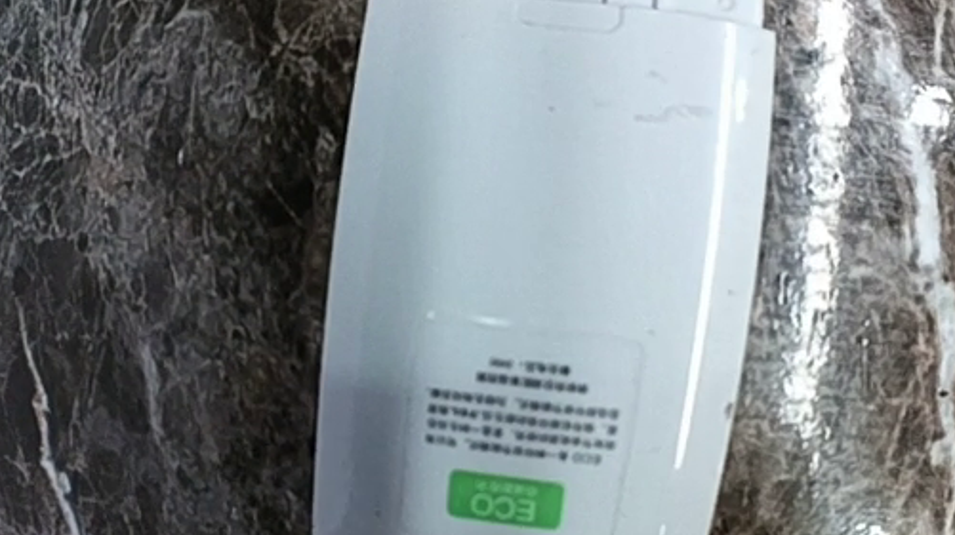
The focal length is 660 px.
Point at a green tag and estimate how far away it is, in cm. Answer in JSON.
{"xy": [477, 495], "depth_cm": 8.1}
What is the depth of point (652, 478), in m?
0.078
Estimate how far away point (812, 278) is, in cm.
9.2
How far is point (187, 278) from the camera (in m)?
0.103
